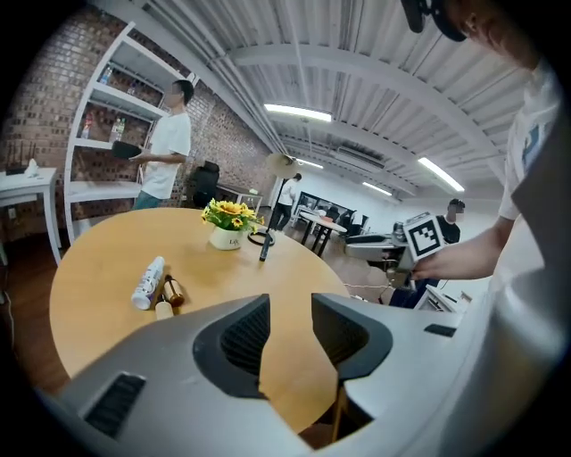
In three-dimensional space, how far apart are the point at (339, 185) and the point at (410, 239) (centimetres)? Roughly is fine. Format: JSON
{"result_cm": 537}
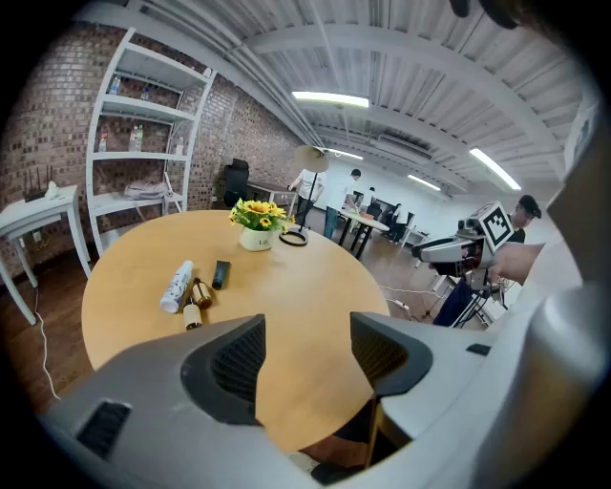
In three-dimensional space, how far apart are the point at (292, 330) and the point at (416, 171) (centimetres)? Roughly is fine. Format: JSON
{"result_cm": 612}
